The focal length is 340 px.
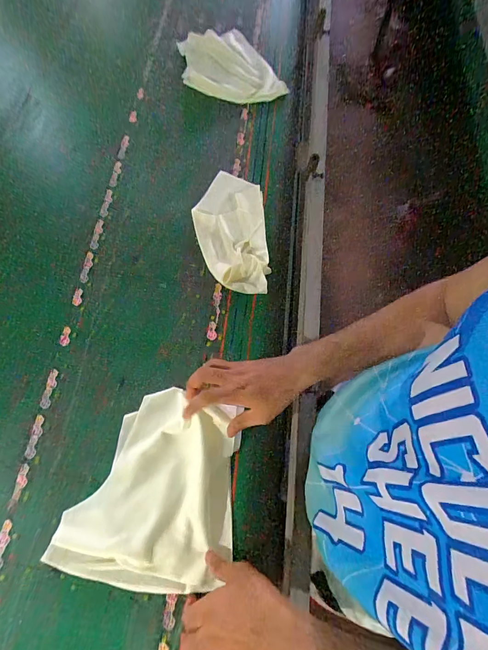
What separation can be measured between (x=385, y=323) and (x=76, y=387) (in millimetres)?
498

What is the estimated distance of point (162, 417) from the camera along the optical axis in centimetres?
53.6

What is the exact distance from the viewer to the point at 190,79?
2.778 feet

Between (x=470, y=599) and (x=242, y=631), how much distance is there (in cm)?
27.9

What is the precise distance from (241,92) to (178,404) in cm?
78.7

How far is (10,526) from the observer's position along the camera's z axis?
0.50 metres

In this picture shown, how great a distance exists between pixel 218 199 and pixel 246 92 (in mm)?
363

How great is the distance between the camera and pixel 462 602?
8.33 inches

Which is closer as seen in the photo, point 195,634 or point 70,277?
point 195,634

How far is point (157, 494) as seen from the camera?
0.50 meters

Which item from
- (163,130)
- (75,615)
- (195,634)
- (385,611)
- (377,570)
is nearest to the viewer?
(385,611)

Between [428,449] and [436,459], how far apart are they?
0.035 ft

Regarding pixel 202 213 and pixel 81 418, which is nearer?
pixel 81 418

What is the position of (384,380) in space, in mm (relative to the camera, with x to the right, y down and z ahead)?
(171, 68, 413)

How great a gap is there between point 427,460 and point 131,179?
740 millimetres

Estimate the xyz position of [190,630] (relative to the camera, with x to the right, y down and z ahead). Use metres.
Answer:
(-0.063, 0.363, 0.404)

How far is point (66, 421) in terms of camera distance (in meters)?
0.56

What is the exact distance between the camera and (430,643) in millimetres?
220

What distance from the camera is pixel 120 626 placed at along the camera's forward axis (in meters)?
0.46

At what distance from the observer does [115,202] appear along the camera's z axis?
0.72 metres

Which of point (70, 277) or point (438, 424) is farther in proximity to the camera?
point (70, 277)

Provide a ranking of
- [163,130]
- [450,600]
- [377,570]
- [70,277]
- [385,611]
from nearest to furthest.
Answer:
[450,600], [385,611], [377,570], [70,277], [163,130]

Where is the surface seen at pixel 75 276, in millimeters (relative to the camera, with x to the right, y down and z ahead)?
(-320, -92, 648)
